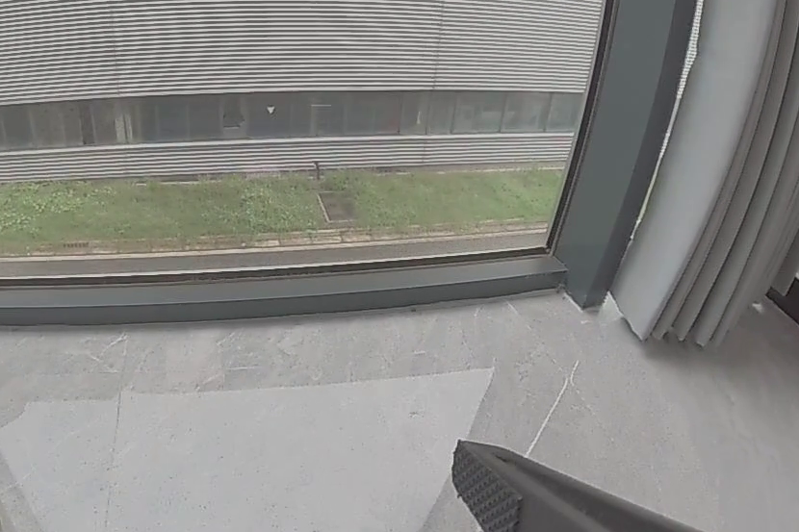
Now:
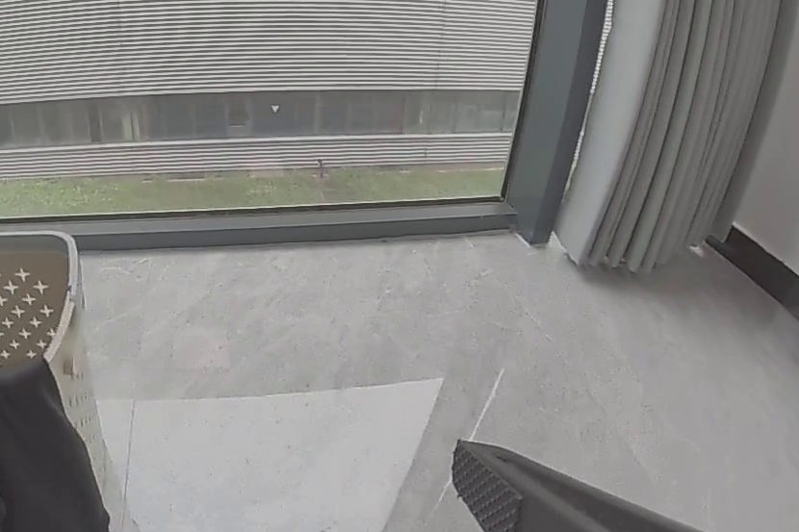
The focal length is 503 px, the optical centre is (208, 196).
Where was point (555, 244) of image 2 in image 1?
[611, 308]
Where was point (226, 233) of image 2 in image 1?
[221, 305]
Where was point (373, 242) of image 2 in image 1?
[401, 312]
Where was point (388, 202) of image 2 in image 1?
[417, 259]
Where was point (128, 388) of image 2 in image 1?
out of view
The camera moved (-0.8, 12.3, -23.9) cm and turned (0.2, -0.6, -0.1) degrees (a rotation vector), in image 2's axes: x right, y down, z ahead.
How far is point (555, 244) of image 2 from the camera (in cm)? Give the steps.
In image 1: (611, 308)
Lens distortion: too large to triangulate
Depth by eye ≈ 113.3 cm
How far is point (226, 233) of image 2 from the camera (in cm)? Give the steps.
In image 1: (221, 305)
Lens distortion: small
With the camera's turn undone = (221, 305) rotated by (-0.2, 0.6, 0.1) degrees = (226, 307)
Parallax in y = 307 - 233 = 74 px
Pixels from centre = 307 - 196 = 111 px
Depth = (focal length × move down - pixels from centre × move ahead) / parallax = (503 × 12.3 - 111 × (-23.9)) / 74 = (6186.9 - (-2652.9)) / 74 = 8839.8 / 74 = 119.5 cm
